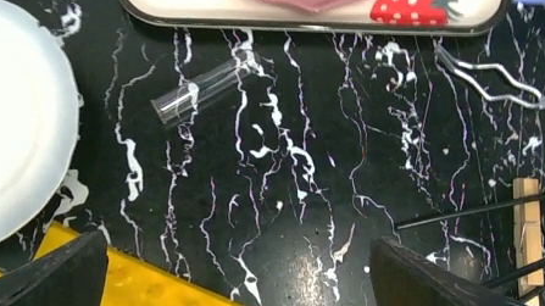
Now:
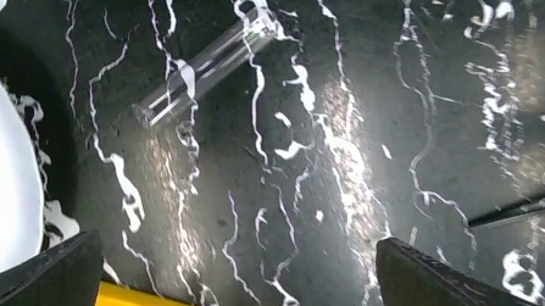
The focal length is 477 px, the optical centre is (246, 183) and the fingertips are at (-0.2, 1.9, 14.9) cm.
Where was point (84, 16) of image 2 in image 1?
[129, 44]
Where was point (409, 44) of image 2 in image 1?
[348, 90]
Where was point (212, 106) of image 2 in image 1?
[207, 114]
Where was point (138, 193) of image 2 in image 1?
[141, 170]
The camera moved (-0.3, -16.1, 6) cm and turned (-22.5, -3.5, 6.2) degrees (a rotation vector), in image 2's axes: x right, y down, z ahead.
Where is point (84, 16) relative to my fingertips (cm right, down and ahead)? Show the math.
In image 1: (129, 44)
Lens distortion: small
Without the rotation = (129, 44) rotated by (22.5, 3.5, -6.2) degrees = (109, -178)
Shift in y = -178 - 16 = -194 px
Pixels from centre = -178 - 183 = -361 px
Depth = (focal length × move down - pixels from centre × move ahead) / shift = (477 × (-16.1) - (-361) × 6) / (-194) = (-7679.7 - (-2166)) / (-194) = -5513.7 / (-194) = 28.4 cm
Right of the camera = (x - centre x) × depth / focal length = (84 - 246) × 28.4 / 477 = -9.6 cm
Down from the camera = (y - centre y) × depth / focal length = (16 - 183) × 28.4 / 477 = -9.9 cm
Offset = (right, down, depth) - fingertips = (-9.6, -9.9, 28.4) - (-0.2, 1.9, 14.9) = (-9.4, -11.8, 13.5) cm
Is that point where the fingertips would close? no
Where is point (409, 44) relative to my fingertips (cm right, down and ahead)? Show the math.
In image 1: (348, 90)
Lens distortion: small
Without the rotation = (348, 90) rotated by (22.5, 3.5, -6.2) degrees = (377, -152)
Shift in y = -152 - 44 = -196 px
Pixels from centre = -152 - 183 = -335 px
Depth = (focal length × move down - pixels from centre × move ahead) / shift = (477 × (-16.1) - (-335) × 6) / (-196) = (-7679.7 - (-2010)) / (-196) = -5669.7 / (-196) = 28.9 cm
Right of the camera = (x - centre x) × depth / focal length = (409 - 246) × 28.9 / 477 = 9.9 cm
Down from the camera = (y - centre y) × depth / focal length = (44 - 183) × 28.9 / 477 = -8.4 cm
Offset = (right, down, depth) - fingertips = (9.9, -8.4, 28.9) - (-0.2, 1.9, 14.9) = (10.1, -10.3, 14.0) cm
Is that point where the fingertips would close? no
